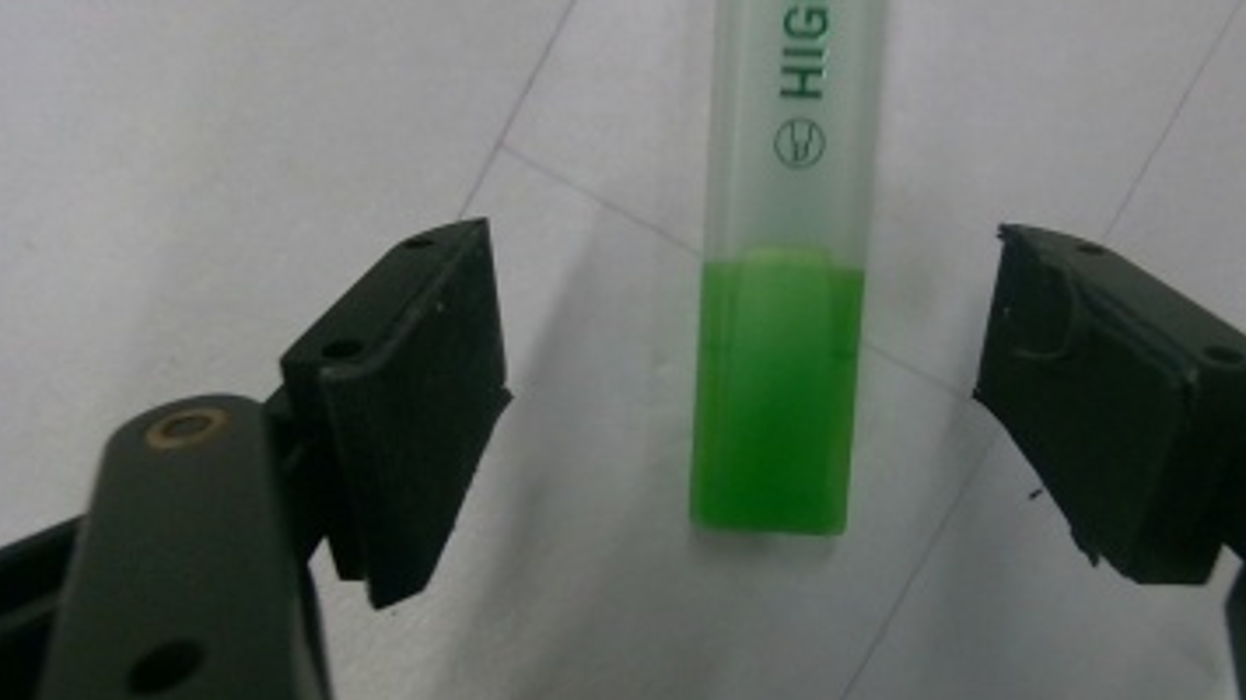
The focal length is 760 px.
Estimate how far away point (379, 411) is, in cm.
7.6
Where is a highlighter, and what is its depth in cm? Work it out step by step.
Pixel: (778, 257)
Edges: (703, 223), (868, 232)
Span in pixels = √((868 − 703)² + (232 − 223)²) = 165 px
Real span ≈ 2.4 cm
Distance from the camera = focal length × real span ÷ span in pixels = 760 × 2.4 ÷ 165 = 11.1 cm
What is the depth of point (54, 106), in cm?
12.5
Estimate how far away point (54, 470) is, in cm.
12.8
